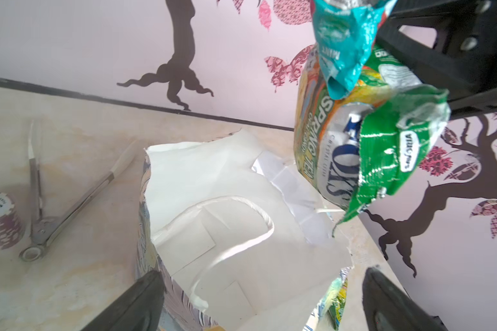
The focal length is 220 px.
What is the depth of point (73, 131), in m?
0.43
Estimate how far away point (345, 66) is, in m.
0.12
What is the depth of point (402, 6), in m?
0.14
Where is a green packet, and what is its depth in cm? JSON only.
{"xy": [402, 129], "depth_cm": 11.6}
